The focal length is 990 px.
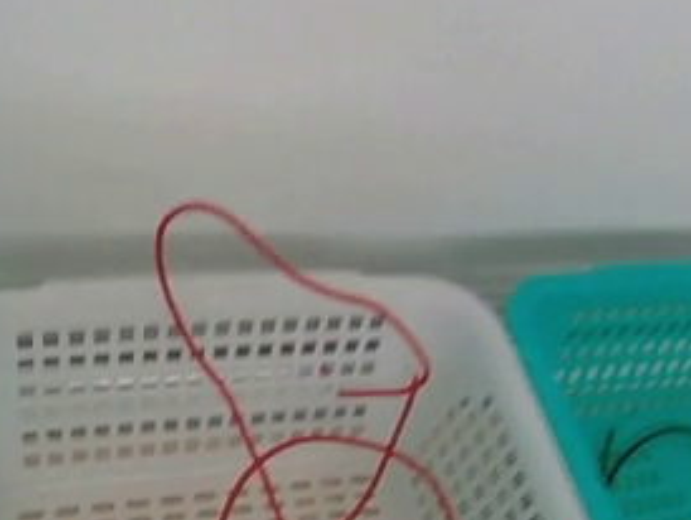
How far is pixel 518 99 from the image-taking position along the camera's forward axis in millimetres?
504

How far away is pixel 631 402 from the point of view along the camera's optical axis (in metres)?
0.558

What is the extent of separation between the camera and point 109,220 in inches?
20.72

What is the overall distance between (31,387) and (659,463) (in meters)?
0.342

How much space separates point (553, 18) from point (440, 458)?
0.717 feet

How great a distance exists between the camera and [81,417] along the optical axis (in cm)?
45.4

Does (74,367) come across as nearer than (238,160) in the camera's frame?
Yes

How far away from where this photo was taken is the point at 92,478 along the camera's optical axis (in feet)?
1.536

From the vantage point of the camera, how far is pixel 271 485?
48.8cm

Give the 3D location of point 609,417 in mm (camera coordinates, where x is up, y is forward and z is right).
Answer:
(-91, 557, 153)

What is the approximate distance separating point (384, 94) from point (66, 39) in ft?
0.489

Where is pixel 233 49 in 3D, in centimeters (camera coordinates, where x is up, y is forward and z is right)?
(9.5, 45.5, -5.0)

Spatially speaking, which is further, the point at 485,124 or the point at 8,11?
the point at 485,124

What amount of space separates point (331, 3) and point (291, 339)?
0.154 m

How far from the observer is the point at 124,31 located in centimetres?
44.1

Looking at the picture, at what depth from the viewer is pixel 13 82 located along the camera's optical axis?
45.4cm

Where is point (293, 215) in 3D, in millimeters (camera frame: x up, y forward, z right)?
(24, 544, -27)

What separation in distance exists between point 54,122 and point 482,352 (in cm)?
22.7

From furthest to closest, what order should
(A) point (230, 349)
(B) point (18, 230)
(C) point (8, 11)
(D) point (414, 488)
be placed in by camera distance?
(B) point (18, 230)
(D) point (414, 488)
(A) point (230, 349)
(C) point (8, 11)

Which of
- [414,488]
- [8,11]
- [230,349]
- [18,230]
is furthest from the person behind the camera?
[18,230]

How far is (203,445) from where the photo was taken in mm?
481

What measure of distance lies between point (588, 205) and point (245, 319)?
0.773 ft
